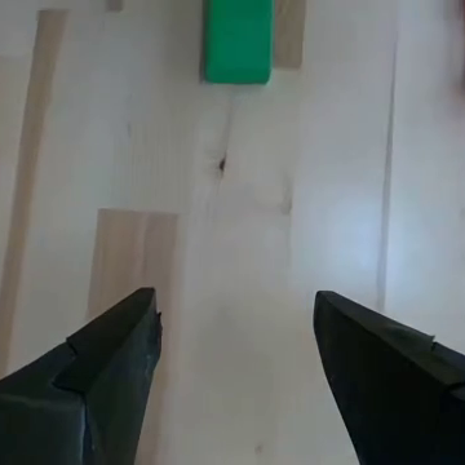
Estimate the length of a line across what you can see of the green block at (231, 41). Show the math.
Real size ≈ 3.2 cm
Opposite edges: (201, 40), (272, 43)
Size in pixels = √((272 − 201)² + (43 − 40)²) = 71 px
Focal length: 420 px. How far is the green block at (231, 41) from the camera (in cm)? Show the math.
Distance from the camera = focal length × real size ÷ size in pixels = 420 × 3.2 ÷ 71 = 18.9 cm
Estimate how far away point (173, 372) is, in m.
0.187
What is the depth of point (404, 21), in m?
0.196
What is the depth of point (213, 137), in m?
0.197
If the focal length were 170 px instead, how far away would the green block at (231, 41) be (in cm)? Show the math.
Distance from the camera = focal length × real size ÷ size in pixels = 170 × 3.2 ÷ 71 = 7.7 cm
